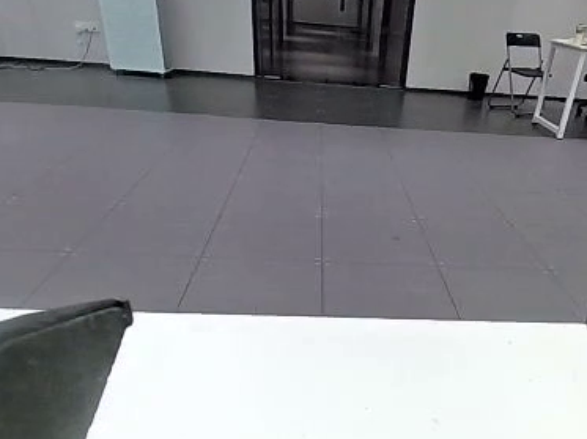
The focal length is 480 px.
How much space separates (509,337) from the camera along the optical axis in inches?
13.67

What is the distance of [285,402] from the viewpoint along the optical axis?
0.971 ft

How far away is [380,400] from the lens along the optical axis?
0.295 m

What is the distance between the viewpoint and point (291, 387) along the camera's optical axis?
307 mm

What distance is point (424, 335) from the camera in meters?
0.350

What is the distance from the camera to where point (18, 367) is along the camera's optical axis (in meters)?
0.073

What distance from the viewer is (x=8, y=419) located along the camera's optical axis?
6.9 centimetres

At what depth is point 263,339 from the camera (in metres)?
0.348

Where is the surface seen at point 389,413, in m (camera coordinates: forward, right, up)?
(0.286, 0.060, -0.123)

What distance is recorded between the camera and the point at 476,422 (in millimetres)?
277
